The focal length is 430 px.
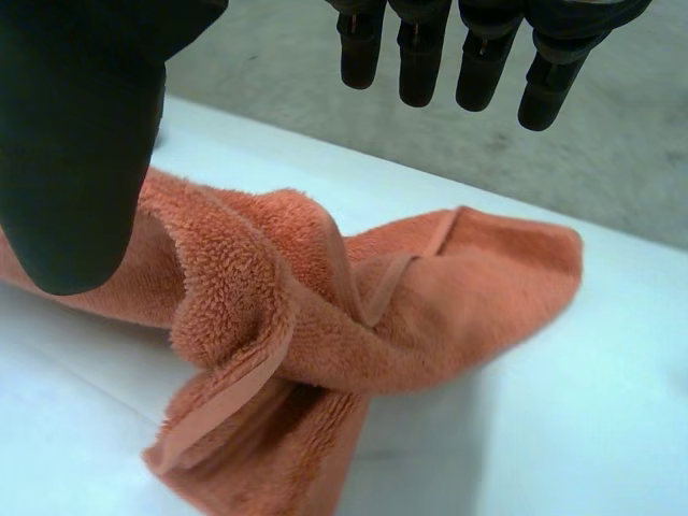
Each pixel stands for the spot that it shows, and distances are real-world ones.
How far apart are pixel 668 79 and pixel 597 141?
0.306ft

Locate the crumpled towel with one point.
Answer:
[430, 302]

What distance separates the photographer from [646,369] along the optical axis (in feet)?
1.17

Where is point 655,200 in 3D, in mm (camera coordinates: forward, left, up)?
(537, -403, 69)

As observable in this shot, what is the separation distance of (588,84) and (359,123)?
31.4 centimetres

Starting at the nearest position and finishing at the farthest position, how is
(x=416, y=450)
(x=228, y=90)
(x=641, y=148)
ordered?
(x=416, y=450), (x=641, y=148), (x=228, y=90)

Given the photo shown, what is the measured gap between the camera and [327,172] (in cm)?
56.5

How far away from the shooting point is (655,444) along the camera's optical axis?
30.1cm

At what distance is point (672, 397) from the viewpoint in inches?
13.26

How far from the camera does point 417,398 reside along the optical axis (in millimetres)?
305

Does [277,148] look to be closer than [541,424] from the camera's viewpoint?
No

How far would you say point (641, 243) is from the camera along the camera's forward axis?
0.53 m

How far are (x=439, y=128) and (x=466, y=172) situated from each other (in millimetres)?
76

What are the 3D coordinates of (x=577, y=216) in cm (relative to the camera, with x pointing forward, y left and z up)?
(58.1, -32.8, 5.2)

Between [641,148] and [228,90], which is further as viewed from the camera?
[228,90]

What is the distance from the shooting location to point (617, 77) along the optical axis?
0.51 m

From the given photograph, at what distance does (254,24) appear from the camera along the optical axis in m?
0.68

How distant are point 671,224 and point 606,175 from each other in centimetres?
10.0
